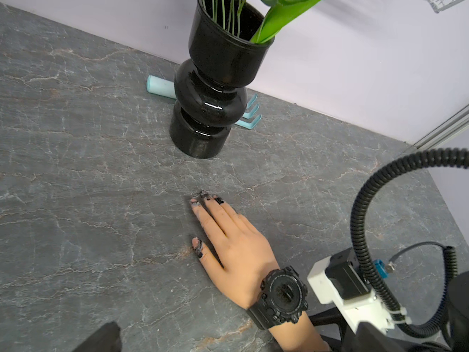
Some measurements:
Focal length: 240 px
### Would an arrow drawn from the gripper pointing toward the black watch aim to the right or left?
Right

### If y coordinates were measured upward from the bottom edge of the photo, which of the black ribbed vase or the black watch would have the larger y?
The black ribbed vase

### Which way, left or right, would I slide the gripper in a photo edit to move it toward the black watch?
Right

